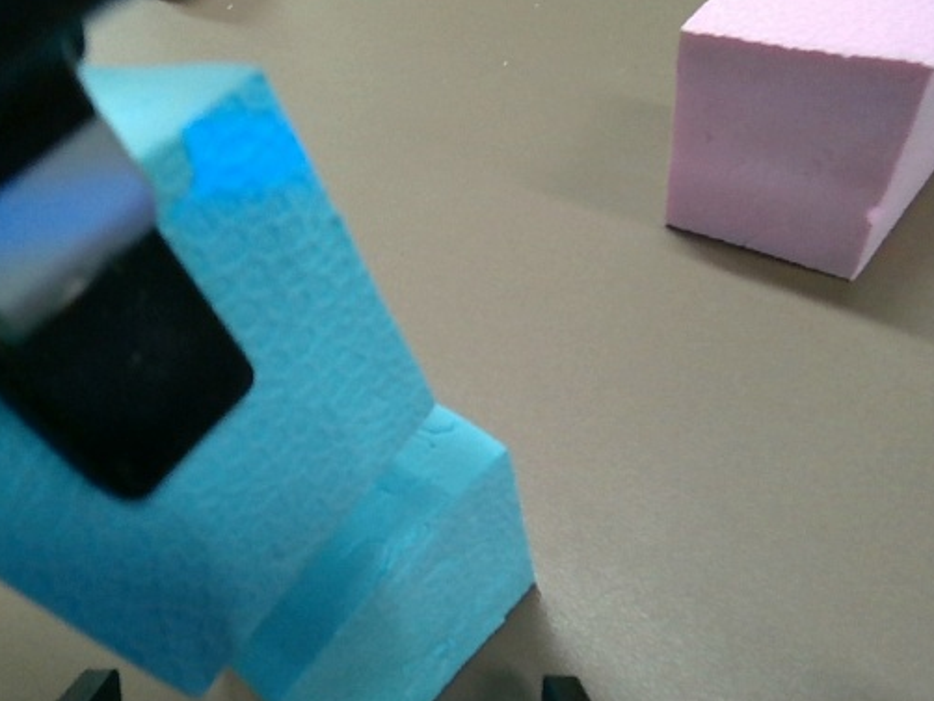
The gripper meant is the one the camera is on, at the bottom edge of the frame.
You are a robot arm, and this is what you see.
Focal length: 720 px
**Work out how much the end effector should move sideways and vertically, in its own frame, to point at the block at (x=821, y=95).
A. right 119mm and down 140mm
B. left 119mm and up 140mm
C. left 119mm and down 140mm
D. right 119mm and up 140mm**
D

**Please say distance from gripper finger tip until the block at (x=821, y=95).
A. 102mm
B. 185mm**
B

